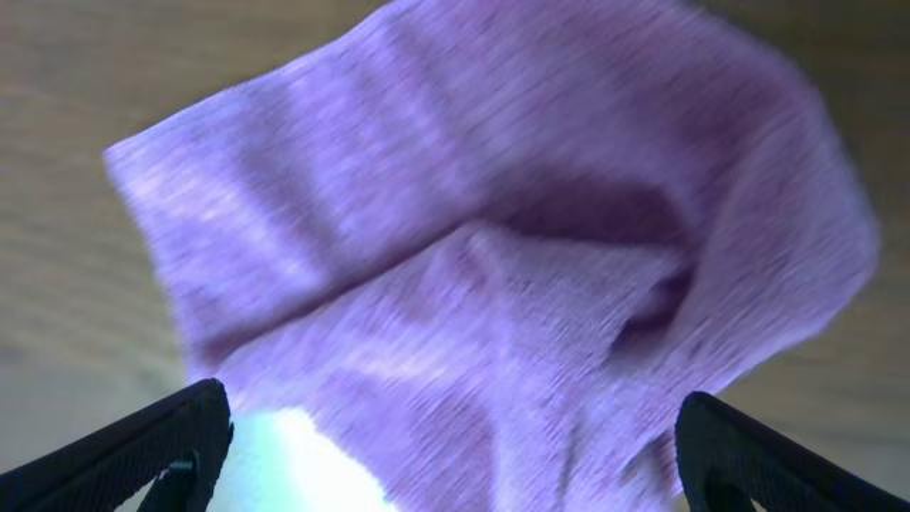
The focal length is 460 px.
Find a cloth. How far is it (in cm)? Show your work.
Position in the image: (509, 219)
Endpoints: (154, 256), (876, 256)
Size in the image = 876 − 154 = 722 px
Physical size ≈ 29.5 cm
Distance from the camera = focal length × physical size ÷ size in the image = 460 × 29.5 ÷ 722 = 18.8 cm
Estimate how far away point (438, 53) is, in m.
0.182
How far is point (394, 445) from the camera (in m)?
0.204
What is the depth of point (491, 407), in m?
0.196
